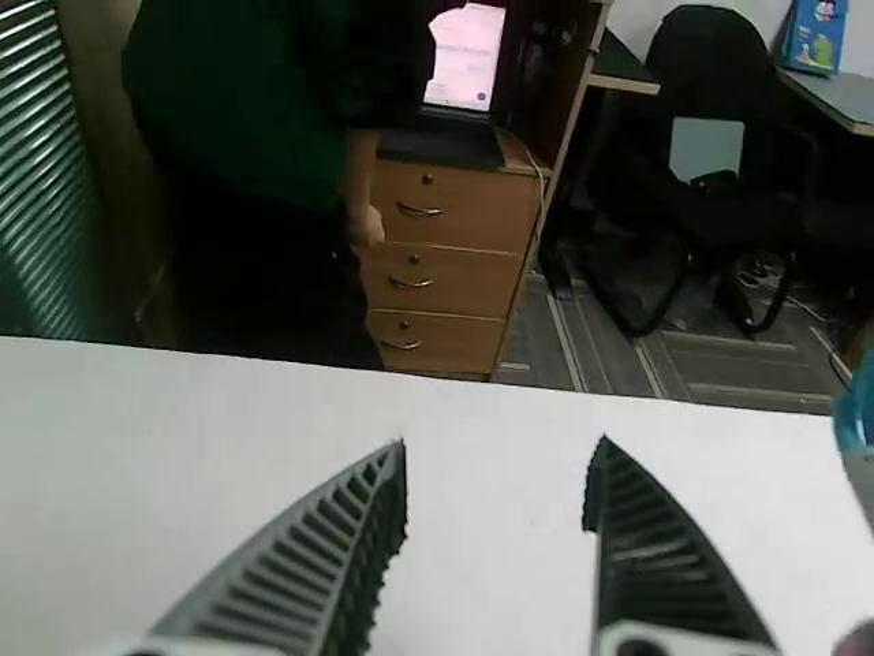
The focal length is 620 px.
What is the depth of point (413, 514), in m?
0.452
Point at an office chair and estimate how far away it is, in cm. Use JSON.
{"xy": [710, 164], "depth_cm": 159.9}
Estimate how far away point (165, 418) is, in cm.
47.9
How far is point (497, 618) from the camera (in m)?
0.405
